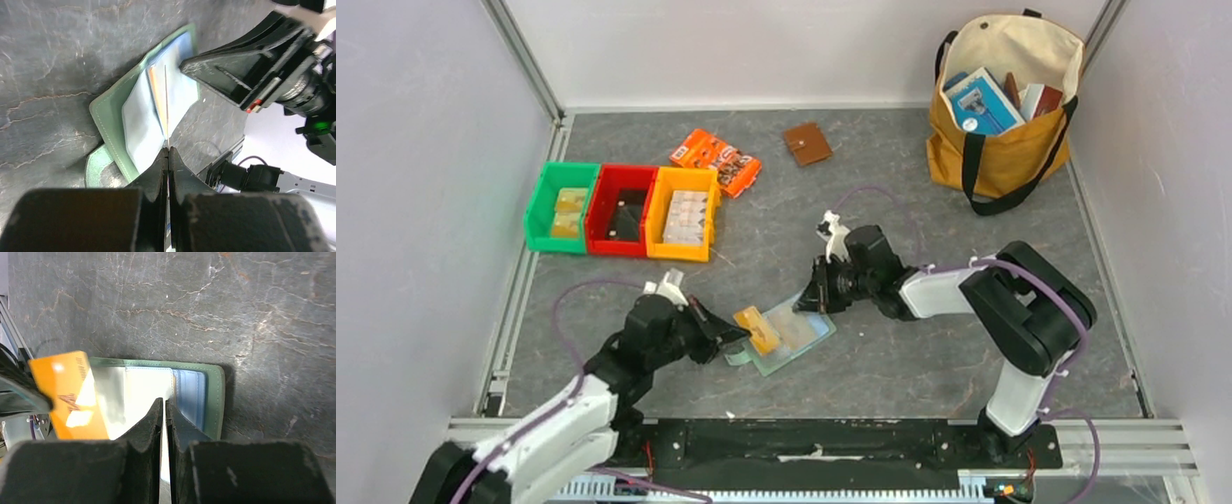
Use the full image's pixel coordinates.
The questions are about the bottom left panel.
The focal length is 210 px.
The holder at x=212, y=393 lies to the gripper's right.
